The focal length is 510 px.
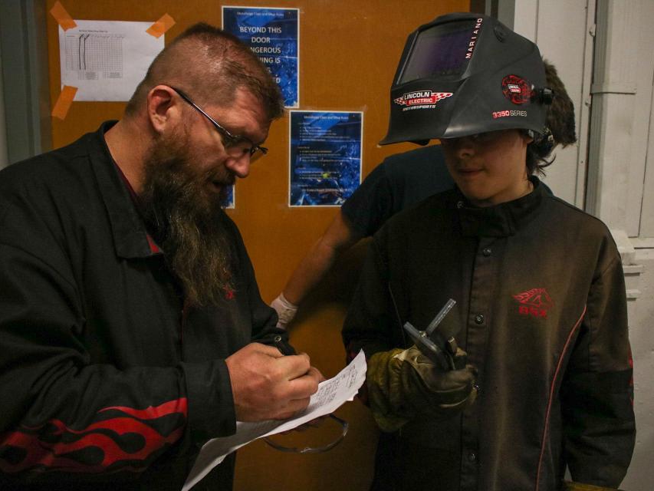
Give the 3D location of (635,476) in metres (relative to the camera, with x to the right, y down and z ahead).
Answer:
(1.26, 0.94, 2.03)

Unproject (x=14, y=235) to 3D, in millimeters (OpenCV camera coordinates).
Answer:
(-548, -18, 906)

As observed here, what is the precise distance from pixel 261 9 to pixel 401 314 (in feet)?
4.24

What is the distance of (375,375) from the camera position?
1198 millimetres

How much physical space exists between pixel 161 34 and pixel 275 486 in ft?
6.12

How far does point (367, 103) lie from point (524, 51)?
0.93 metres

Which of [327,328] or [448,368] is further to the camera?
[327,328]

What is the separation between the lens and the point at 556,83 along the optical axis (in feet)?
4.45

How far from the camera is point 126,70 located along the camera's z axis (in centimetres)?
188

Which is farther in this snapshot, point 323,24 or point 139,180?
point 323,24

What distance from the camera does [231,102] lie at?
1172 mm

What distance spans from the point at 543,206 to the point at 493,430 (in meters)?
0.55

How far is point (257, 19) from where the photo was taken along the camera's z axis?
1.91 metres

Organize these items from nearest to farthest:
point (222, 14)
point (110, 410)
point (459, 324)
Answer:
point (110, 410) → point (459, 324) → point (222, 14)

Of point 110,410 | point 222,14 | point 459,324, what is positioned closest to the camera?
point 110,410

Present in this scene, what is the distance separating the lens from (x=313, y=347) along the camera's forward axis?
2122 mm

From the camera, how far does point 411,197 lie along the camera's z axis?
1.72 meters

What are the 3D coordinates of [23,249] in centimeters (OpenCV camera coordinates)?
(-53, 1, 89)

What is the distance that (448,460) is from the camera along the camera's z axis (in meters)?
1.20

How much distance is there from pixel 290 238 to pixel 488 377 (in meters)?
1.10

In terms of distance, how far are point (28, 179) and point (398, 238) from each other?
85cm

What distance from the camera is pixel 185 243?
3.84ft

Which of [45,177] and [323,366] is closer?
[45,177]
